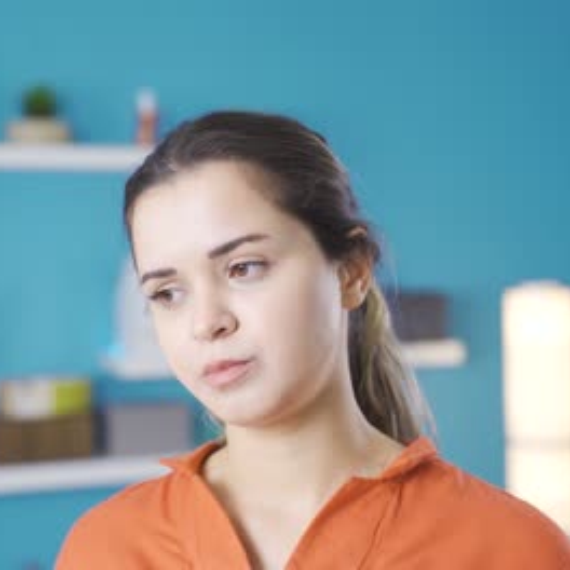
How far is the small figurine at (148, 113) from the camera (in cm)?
222.3
